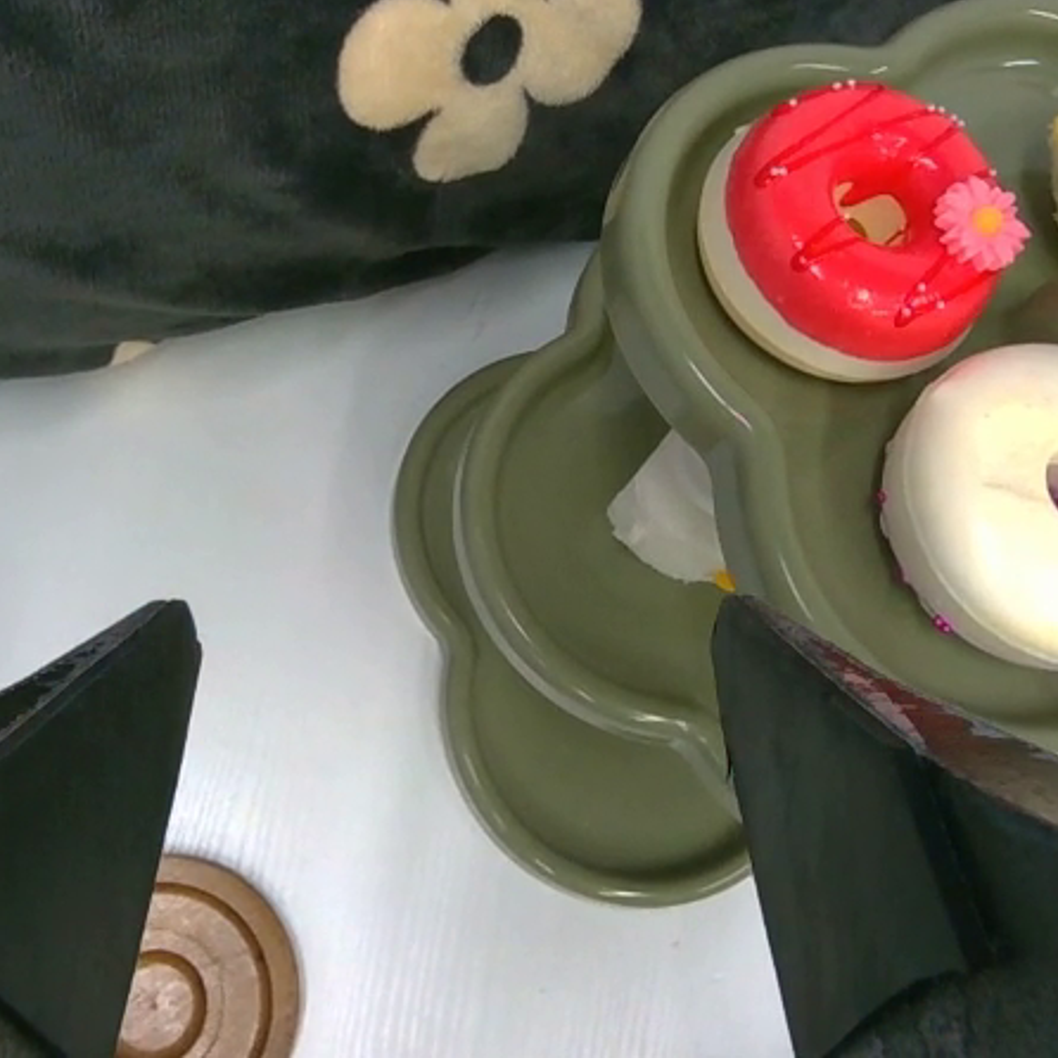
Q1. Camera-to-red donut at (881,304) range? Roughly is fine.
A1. 8in.

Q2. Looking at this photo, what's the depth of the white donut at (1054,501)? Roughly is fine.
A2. 8in.

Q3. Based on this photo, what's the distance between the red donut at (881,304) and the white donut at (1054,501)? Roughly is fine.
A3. 2in.

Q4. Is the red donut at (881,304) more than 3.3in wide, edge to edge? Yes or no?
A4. No.

